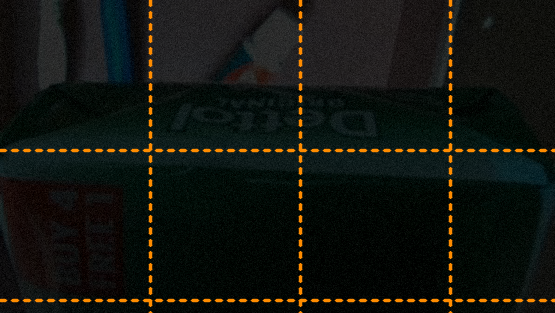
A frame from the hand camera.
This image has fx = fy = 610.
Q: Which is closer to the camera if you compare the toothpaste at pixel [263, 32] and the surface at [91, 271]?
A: the surface at [91, 271]
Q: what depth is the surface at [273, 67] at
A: about 29.1 centimeters
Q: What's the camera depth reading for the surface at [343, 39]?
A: about 28.9 centimeters
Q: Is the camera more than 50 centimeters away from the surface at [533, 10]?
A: no
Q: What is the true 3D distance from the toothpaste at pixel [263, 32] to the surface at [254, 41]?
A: about 0.6 centimeters
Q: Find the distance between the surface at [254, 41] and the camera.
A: about 28.8 centimeters
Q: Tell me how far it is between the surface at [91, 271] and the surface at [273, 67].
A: about 24.1 centimeters
